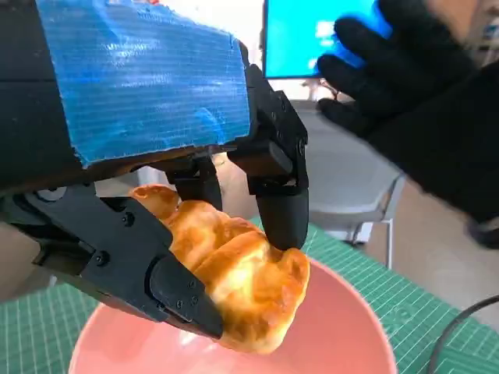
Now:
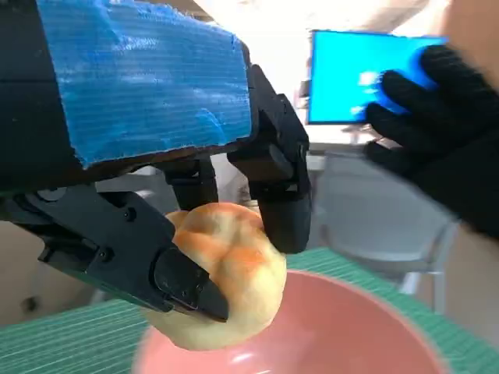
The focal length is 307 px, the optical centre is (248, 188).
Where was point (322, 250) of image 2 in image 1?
hidden
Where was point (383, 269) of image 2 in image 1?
[340, 221]
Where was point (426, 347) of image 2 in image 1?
[370, 310]
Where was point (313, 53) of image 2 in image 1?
[267, 2]
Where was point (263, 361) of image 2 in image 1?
hidden
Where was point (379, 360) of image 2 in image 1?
[329, 323]
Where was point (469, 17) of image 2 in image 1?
out of view
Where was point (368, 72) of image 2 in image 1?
[324, 23]
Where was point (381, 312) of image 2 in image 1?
[331, 278]
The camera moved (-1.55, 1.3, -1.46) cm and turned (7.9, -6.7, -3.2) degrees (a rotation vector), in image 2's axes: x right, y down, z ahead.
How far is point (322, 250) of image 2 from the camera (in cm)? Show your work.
Match in image 1: hidden, so can't triangulate
Depth by eye ≈ 54.0 cm
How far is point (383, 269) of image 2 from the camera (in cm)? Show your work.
Match in image 1: (340, 221)
Lens distortion: small
With the camera's turn undone = (340, 221) rotated by (-7.9, 6.7, 3.2) degrees = (380, 274)
Shift in y = 274 - 269 = 5 px, too small to triangulate
Depth by eye ≈ 113.1 cm
